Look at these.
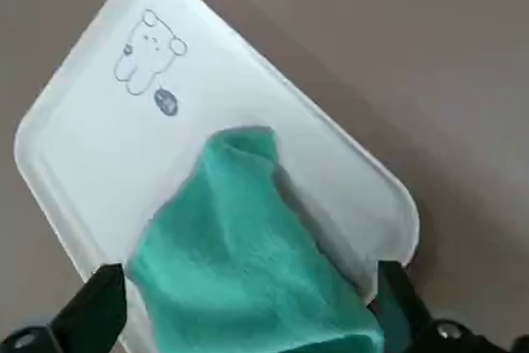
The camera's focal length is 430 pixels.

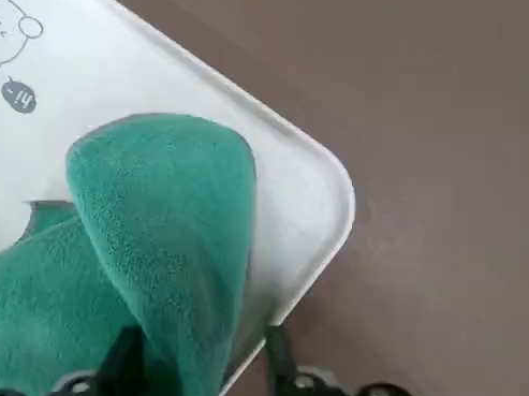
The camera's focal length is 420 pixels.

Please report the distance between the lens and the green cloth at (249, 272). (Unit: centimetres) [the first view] It's roughly 23.7 centimeters from the lens.
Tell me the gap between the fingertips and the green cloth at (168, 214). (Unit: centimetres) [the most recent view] roughly 5.1 centimeters
